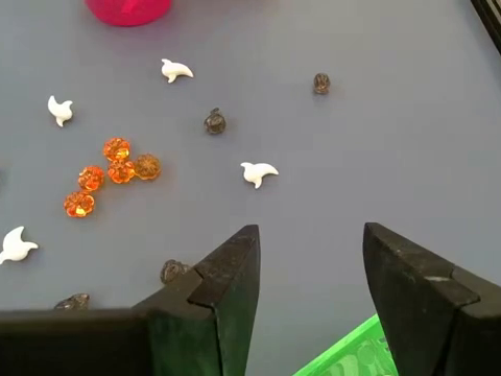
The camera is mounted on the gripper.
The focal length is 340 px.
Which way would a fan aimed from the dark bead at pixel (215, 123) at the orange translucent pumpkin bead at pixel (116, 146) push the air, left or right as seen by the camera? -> left
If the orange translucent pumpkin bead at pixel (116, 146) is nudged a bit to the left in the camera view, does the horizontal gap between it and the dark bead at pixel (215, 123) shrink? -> no
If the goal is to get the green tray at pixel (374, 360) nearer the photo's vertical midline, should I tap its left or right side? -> right
